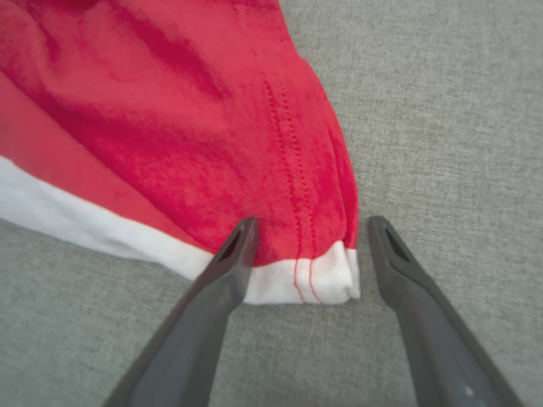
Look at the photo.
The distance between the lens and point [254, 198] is 10.3 cm.
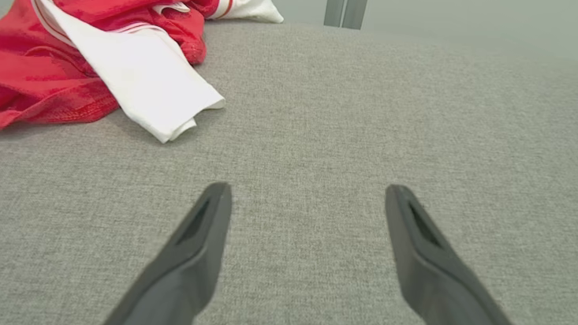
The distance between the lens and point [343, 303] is 17.0 cm.
